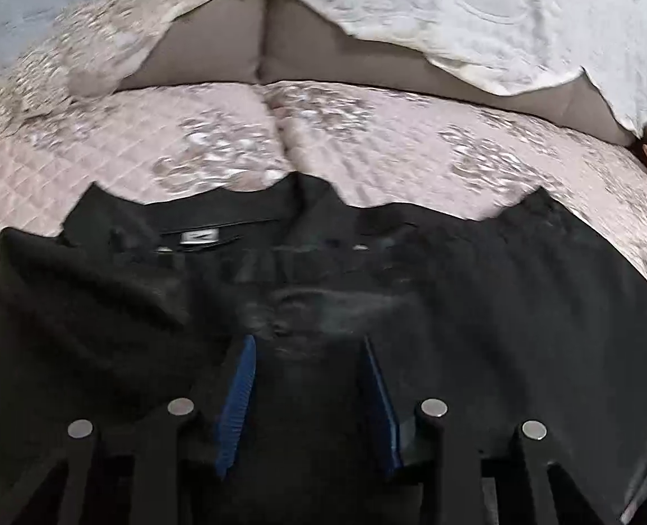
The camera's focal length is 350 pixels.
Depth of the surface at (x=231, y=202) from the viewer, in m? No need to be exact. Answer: 0.23
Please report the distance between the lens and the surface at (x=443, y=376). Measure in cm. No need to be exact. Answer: 14
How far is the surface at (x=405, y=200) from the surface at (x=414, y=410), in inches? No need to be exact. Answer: 10
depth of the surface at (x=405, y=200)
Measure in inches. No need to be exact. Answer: 12
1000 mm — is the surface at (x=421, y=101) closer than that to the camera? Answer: yes
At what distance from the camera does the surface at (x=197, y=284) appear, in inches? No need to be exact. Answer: 6
